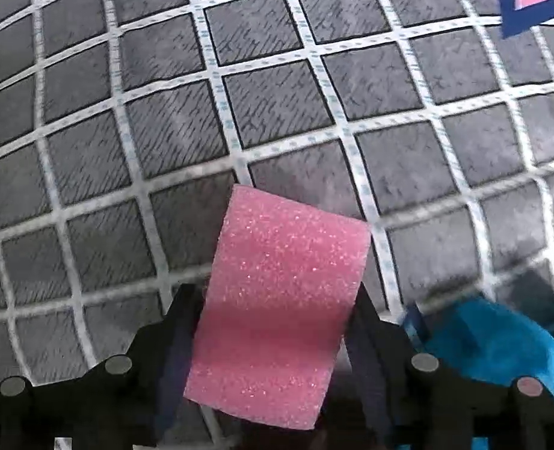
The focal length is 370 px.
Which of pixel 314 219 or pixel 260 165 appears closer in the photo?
pixel 314 219

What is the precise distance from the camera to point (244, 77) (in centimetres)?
13.7

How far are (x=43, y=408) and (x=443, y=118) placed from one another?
16.4 cm

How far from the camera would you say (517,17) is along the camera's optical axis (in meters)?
0.14

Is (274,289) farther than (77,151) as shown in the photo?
No

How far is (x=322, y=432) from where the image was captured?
0.416 ft

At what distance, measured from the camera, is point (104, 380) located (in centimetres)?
7.1

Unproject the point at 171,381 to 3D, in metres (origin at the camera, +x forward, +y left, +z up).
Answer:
(0.079, 0.024, -0.037)

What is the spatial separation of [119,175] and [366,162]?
0.318 ft

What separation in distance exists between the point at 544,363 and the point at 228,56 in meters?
0.17

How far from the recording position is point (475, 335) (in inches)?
4.75

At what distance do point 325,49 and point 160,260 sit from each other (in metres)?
0.11

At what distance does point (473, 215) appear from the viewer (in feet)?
0.44

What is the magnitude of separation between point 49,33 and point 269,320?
0.16 metres

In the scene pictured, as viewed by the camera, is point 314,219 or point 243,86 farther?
point 243,86

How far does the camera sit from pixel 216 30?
0.449ft

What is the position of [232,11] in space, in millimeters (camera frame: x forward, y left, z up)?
(137, 19, 90)

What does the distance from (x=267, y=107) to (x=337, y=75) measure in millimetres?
31

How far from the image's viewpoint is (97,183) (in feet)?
0.45

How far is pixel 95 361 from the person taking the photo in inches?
5.33

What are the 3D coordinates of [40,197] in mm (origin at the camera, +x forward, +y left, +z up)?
(137, 103, 11)
